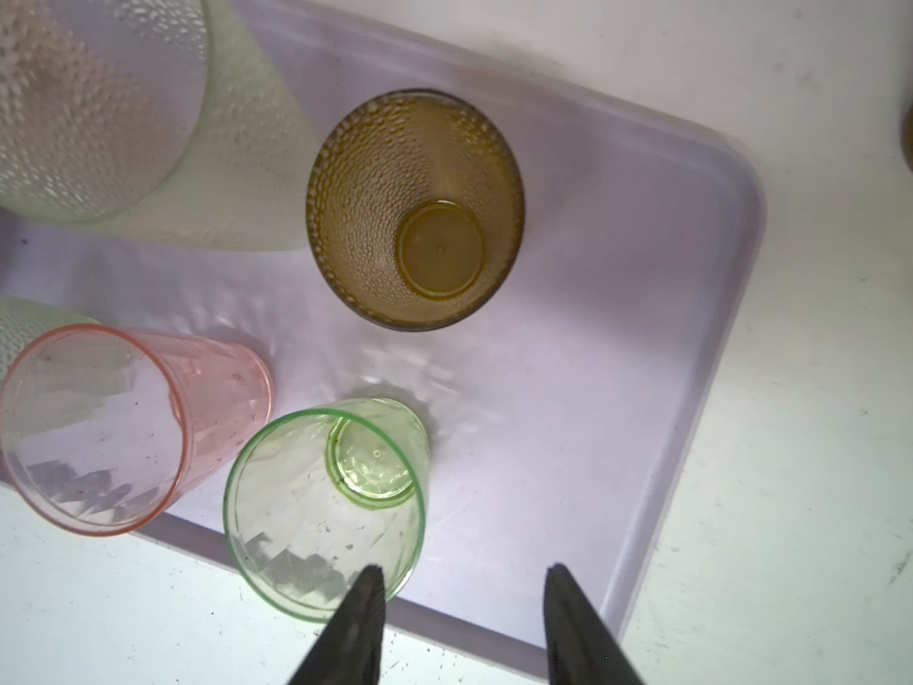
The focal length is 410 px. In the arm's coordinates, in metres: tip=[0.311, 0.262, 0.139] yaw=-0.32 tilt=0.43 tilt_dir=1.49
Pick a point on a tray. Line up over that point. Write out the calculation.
Tray: at (557, 391)
Spot straight below the gripper: (485, 441)
Offset right in the picture ≈ 0.037 m
Offset up in the picture ≈ 0.025 m
Picture right, in the arm's axes = (cos(yaw), sin(yaw)) = (cos(-0.32), sin(-0.32)) = (0.949, -0.315)
Picture up, in the arm's axes = (-sin(yaw), cos(yaw)) = (0.315, 0.949)
Move = offset right × picture right + offset up × picture up = 0.037 × (0.949, -0.315) + 0.025 × (0.315, 0.949) = (0.043, 0.012) m
Goal = tip + move = (0.311, 0.262) + (0.043, 0.012) = (0.354, 0.274) m
Distance to move = √(0.043² + 0.012²) = 0.045 m
Lined up already (within 0.02 m)? 0.045 ≥ 0.02, so no
